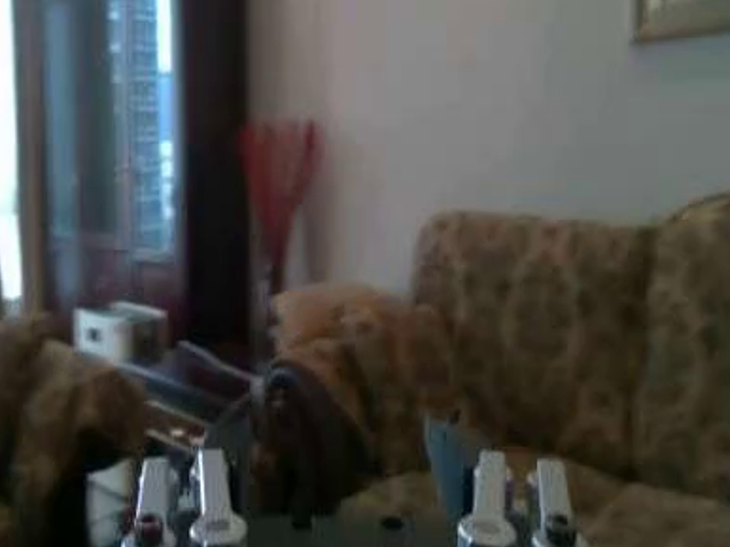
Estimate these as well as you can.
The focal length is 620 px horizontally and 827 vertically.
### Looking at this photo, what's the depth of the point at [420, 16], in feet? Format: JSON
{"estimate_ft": 8.1}

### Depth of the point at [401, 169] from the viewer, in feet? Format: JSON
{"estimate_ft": 8.4}

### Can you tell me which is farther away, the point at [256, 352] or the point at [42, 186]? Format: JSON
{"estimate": "point at [42, 186]"}

